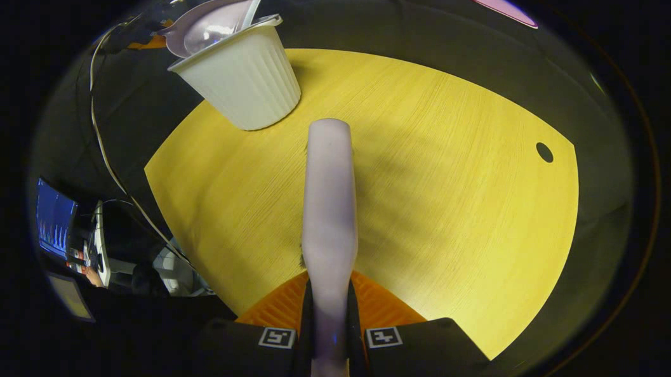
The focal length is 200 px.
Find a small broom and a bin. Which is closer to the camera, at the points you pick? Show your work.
Small broom: pixel (329, 198), depth ≈ 12.5 cm
Bin: pixel (245, 82), depth ≈ 25.3 cm
Depths: 12.5 < 25.3
Answer: small broom
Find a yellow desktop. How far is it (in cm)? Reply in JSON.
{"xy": [426, 192], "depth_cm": 26.7}
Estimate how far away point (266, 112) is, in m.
0.341
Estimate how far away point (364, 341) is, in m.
0.065
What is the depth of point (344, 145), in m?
0.144
